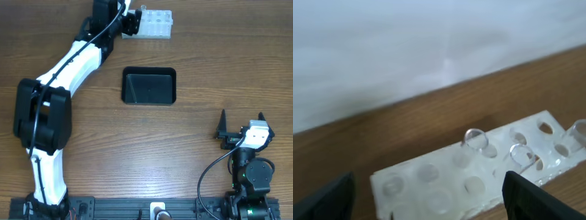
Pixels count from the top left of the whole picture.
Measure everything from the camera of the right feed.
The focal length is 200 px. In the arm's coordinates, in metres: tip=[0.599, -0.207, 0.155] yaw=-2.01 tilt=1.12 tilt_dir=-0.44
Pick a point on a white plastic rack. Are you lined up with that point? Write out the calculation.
White plastic rack: at (481, 180)
Spot straight below the gripper: (430, 211)
Gap right in the picture ≈ 0.041 m
Gap up in the picture ≈ 0.026 m
Picture right, in the arm's axes = (cos(yaw), sin(yaw)) = (cos(-2.01), sin(-2.01)) = (-0.425, -0.905)
Picture up, in the arm's axes = (-sin(yaw), cos(yaw)) = (0.905, -0.425)
Move = gap right × picture right + gap up × picture up = 0.041 × (-0.425, -0.905) + 0.026 × (0.905, -0.425) = (0.006, -0.048) m
New position = tip + move = (0.599, -0.207) + (0.006, -0.048) = (0.605, -0.255) m
Distance to move = √(0.006² + (-0.048)²) = 0.048 m
Lined up (within 0.02 m)? 0.048 ≥ 0.02, so no
